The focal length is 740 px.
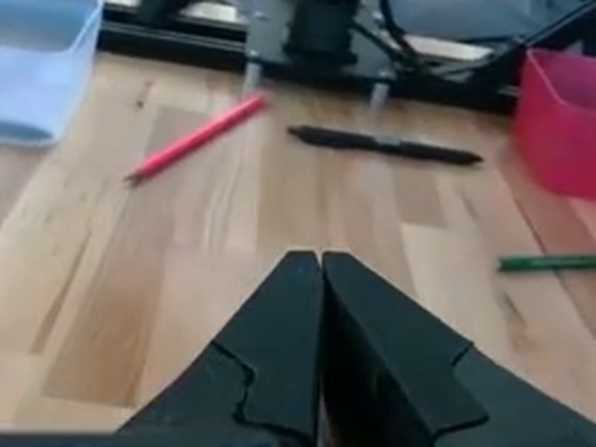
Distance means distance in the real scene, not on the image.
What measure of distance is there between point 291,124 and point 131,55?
0.164 metres

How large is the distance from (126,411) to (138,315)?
0.058 m

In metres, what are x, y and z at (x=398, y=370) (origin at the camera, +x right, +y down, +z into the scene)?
(0.009, 0.014, 0.071)

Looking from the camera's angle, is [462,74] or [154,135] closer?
[154,135]

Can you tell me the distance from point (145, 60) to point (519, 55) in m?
0.319

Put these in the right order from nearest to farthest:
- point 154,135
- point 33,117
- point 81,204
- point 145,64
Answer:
1. point 81,204
2. point 33,117
3. point 154,135
4. point 145,64

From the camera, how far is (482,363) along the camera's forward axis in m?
0.073

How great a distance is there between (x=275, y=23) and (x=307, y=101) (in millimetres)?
108

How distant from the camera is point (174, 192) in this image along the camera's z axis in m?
0.450

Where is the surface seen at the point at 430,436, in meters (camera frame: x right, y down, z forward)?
(0.010, 0.017, 0.061)

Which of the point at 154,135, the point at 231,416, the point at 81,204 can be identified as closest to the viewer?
the point at 231,416

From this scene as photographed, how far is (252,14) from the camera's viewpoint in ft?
2.297

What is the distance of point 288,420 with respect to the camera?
62 mm

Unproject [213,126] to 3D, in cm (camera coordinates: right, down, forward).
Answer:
(-6.1, -6.9, 52.1)

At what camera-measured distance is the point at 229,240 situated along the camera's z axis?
0.419m

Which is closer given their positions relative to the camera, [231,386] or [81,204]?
[231,386]

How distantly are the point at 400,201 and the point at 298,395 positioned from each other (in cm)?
43.0

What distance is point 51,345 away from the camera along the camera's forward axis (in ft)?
1.067

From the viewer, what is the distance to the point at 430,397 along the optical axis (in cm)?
6.6

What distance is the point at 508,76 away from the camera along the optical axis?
0.640 m

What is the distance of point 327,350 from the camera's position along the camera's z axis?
0.089m

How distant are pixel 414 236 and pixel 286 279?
37.0 centimetres

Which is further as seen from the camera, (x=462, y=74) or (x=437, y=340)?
(x=462, y=74)
